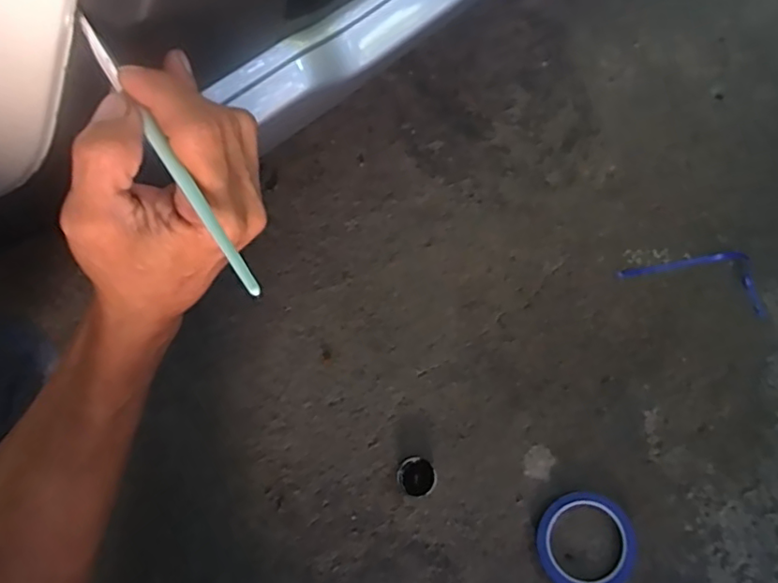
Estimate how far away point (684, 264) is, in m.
0.701
